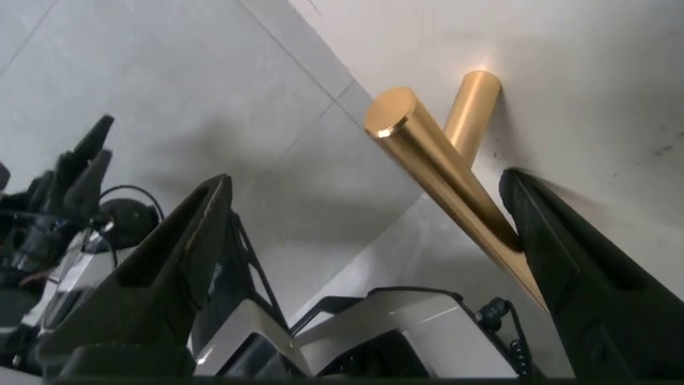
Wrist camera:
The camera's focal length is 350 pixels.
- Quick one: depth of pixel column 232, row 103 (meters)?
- 0.610 meters
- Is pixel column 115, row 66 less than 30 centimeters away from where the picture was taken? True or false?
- false
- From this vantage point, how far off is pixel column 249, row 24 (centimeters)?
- 54.4 centimeters
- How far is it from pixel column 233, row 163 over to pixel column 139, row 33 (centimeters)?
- 26.0 centimeters
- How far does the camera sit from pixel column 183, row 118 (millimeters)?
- 600 millimeters
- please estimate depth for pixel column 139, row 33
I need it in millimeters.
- 509 millimeters
